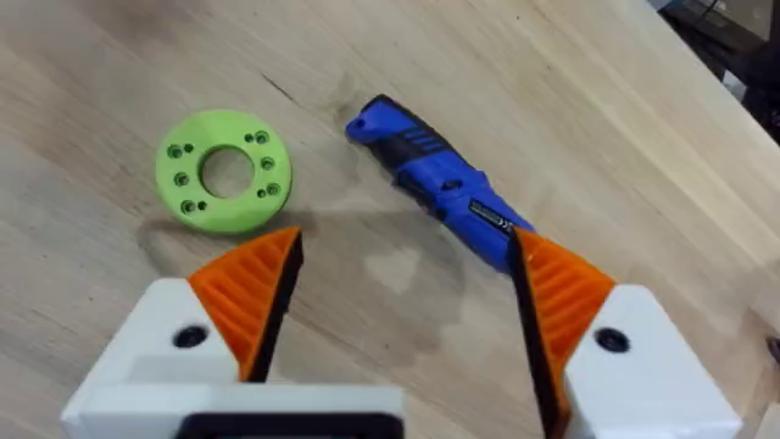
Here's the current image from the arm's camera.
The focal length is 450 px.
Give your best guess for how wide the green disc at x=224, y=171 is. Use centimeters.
8.7 cm.
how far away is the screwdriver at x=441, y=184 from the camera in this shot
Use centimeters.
32.3 cm.
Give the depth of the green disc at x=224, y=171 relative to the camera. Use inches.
12.5 in.
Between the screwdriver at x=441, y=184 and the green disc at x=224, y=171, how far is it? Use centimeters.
15.5 cm.
